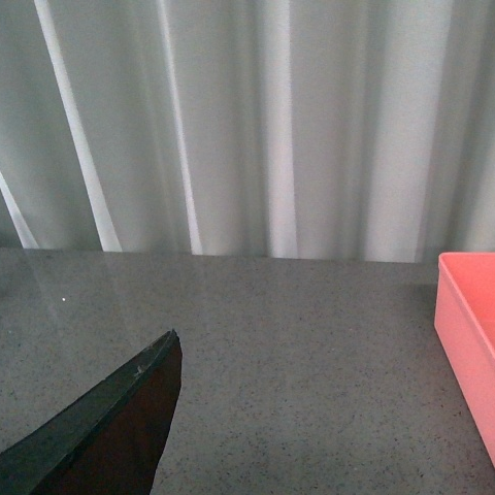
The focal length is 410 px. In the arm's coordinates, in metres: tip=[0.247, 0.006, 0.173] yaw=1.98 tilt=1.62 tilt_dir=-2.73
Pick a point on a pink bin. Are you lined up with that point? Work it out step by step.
Pink bin: at (486, 392)
Going straight down, the gripper lands: below the picture
Error right in the picture ≈ 0.150 m
Error up in the picture ≈ 0.200 m
Picture right, in the arm's axes = (cos(yaw), sin(yaw)) = (cos(1.98), sin(1.98)) = (-0.398, 0.917)
Picture up, in the arm's axes = (-sin(yaw), cos(yaw)) = (-0.917, -0.398)
Move = error right × picture right + error up × picture up = 0.150 × (-0.398, 0.917) + 0.200 × (-0.917, -0.398) = (-0.243, 0.058) m
Target = tip + move = (0.247, 0.006) + (-0.243, 0.058) = (0.004, 0.064) m
Length of the move = √((-0.243)² + 0.058²) = 0.250 m
Lined up (within 0.02 m)? 0.250 ≥ 0.02, so no
